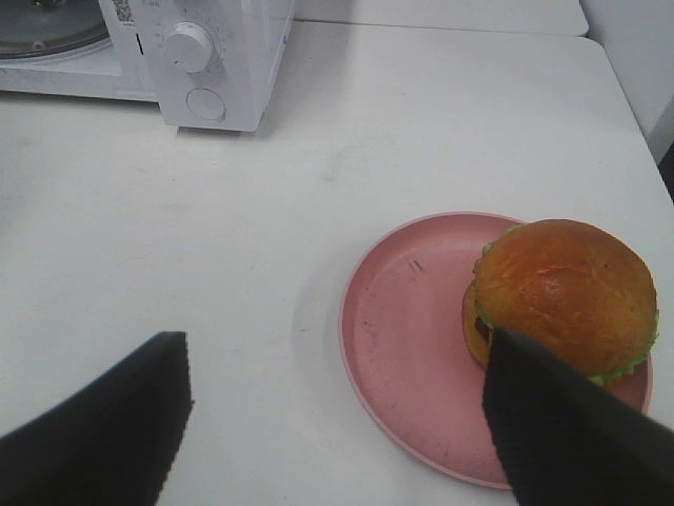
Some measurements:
### Looking at this photo, what's the depth of the round pink plate at (405, 317)?
I'd say 15.8 inches.

### How far is the fingertip position from the burger at (563, 296)?
roughly 7.4 inches

### Work out how far left or right the round pink plate at (405, 317) is from the claw.
Probably 2.3 inches right.

